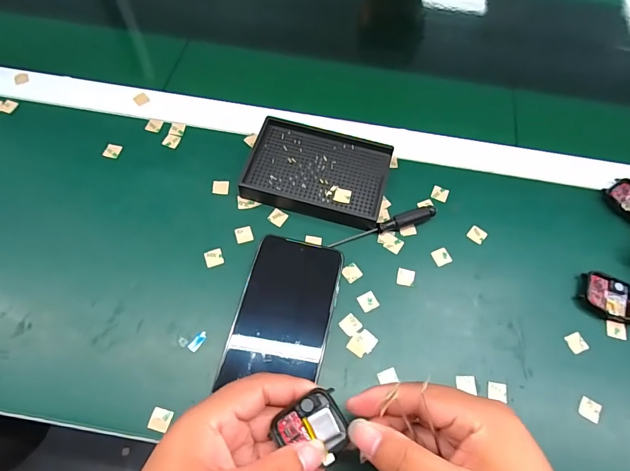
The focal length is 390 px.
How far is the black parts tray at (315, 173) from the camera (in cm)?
39.4
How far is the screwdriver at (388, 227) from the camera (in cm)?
37.2
